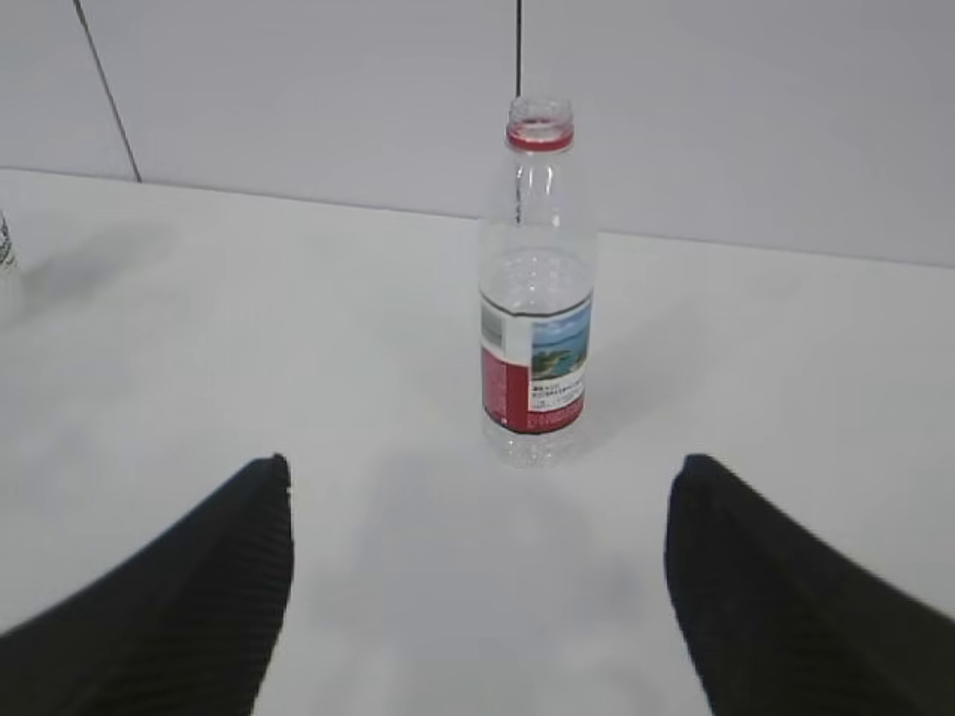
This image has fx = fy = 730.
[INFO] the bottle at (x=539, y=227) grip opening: 0.058 metres
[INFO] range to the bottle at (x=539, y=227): 0.351 metres
